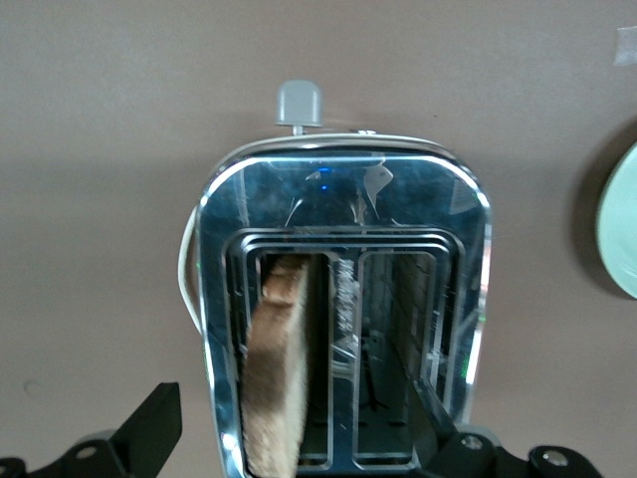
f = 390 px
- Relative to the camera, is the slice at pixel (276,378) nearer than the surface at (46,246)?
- Yes
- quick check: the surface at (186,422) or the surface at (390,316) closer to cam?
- The surface at (390,316)
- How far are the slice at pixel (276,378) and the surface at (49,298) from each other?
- 35.3 centimeters
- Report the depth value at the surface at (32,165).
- 35.8 centimeters
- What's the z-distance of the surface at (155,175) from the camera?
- 36.1 centimeters
